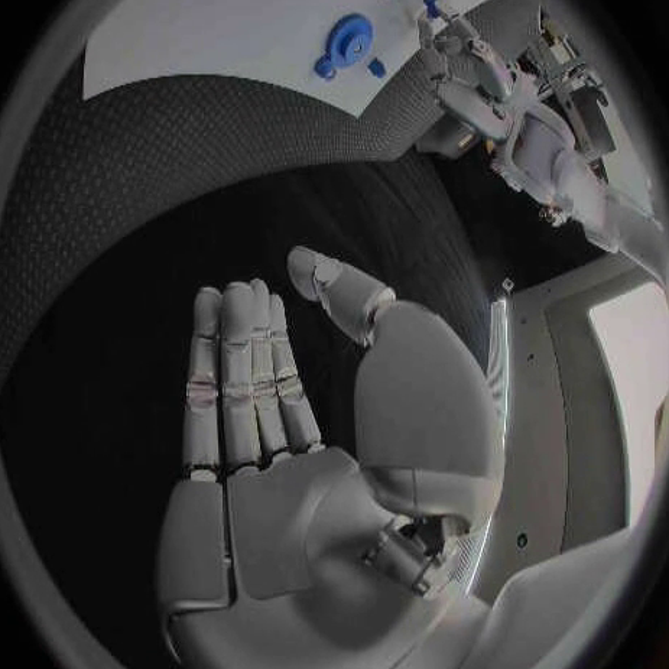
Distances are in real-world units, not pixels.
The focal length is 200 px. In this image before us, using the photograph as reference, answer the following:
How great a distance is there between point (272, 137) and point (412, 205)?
1504 millimetres

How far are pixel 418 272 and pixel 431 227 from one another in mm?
552

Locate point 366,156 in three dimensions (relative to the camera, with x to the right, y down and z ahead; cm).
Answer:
(9.4, -40.4, 46.6)

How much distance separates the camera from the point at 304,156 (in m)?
0.302

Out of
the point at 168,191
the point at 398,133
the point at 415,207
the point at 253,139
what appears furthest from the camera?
the point at 415,207

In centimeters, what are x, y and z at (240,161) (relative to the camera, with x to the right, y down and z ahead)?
(-12.6, -19.1, 20.7)

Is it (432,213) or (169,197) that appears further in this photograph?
(432,213)

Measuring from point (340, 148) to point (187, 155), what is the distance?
0.319m

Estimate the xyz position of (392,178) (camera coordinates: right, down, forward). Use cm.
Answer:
(45.2, -95.8, 128.8)

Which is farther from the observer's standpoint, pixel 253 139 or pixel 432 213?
pixel 432 213

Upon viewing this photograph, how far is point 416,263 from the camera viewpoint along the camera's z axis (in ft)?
4.188

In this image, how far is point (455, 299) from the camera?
163.1cm

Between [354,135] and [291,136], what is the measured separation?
0.588 feet

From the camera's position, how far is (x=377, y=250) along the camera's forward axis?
1039 millimetres

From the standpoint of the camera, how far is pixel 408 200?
1365 mm

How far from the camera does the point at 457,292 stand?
1.672 meters

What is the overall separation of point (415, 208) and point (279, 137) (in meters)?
1.525

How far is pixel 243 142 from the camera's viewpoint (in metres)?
0.184

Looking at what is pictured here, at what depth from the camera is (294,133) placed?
0.231 metres

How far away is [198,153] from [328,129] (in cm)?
22.6

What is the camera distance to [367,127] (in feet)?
1.090

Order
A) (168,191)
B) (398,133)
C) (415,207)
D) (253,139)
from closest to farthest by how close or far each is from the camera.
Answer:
1. (168,191)
2. (253,139)
3. (398,133)
4. (415,207)
